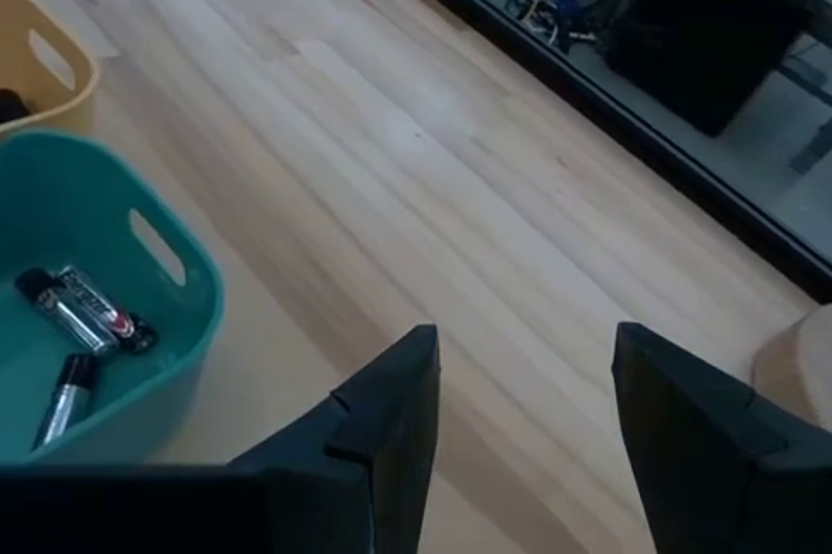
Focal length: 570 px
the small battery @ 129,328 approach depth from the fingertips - 8.2 centimeters
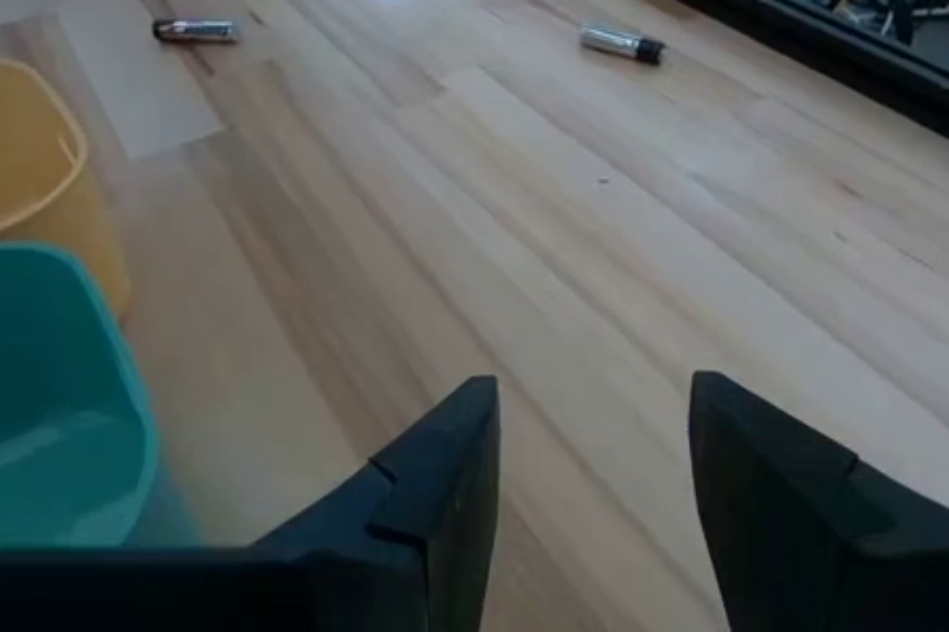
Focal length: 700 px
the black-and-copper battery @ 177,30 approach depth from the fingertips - 28.7 centimeters
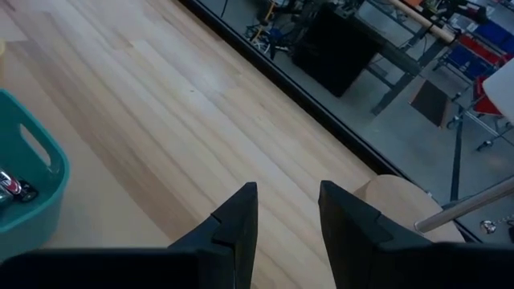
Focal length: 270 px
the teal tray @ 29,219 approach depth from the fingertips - 0.8 centimeters
